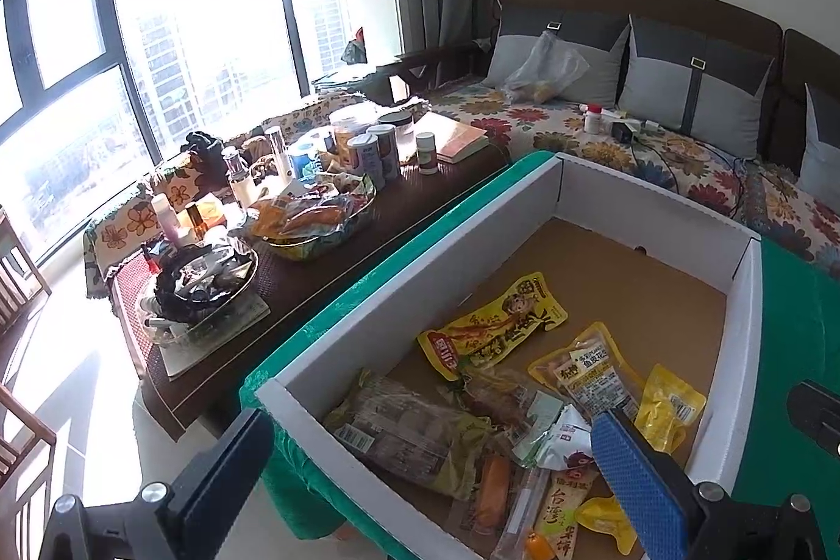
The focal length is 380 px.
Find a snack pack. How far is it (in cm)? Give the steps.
Location: (484, 336)
Endpoints: (481, 308), (507, 354)
Apparent span = √((507 − 481)² + (354 − 308)²) = 53 px
Real span ≈ 6.1 cm
Depth = focal length × real span / apparent span = 380 × 6.1 / 53 = 43.7 cm
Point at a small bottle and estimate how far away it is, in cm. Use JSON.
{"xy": [426, 148], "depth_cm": 83.0}
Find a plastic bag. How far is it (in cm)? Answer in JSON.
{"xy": [551, 66], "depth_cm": 116.9}
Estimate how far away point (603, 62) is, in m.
1.097
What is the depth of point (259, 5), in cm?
188.1
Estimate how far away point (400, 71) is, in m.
1.330
